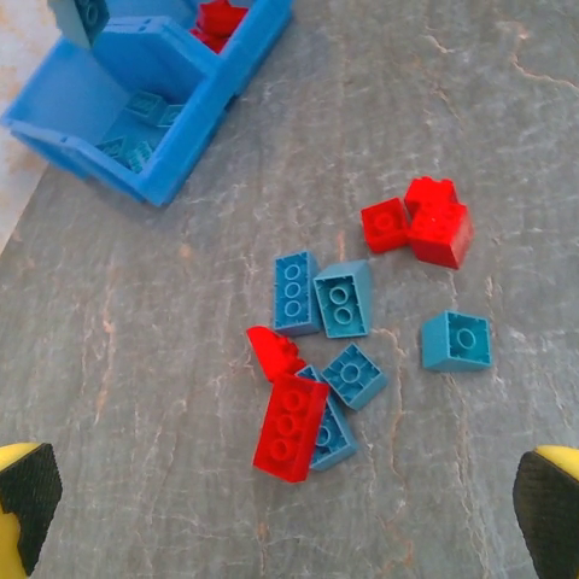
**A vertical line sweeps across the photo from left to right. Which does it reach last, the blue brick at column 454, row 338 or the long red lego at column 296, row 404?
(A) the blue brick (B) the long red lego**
A

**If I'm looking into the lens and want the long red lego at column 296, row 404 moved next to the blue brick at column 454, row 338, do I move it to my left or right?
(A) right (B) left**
B

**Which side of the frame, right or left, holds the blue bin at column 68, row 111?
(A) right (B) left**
B

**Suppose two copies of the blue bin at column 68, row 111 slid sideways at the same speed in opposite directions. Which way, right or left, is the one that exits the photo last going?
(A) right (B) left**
A

